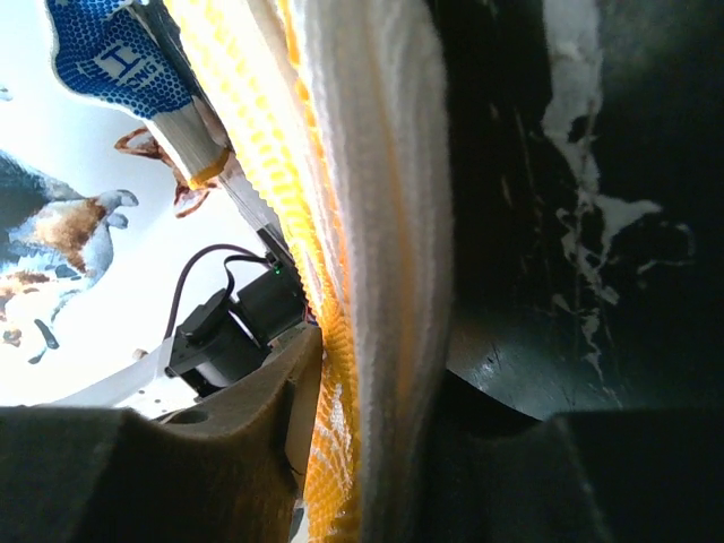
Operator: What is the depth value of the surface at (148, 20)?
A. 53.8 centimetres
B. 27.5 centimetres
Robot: B
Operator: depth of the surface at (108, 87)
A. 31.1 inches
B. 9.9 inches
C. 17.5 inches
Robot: B
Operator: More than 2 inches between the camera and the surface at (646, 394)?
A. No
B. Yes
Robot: B
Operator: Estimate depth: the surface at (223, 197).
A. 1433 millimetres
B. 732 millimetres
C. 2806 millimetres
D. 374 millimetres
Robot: B
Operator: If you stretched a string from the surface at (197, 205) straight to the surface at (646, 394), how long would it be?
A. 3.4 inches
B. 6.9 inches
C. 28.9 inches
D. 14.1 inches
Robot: C
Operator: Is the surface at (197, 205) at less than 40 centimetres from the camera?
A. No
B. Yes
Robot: A
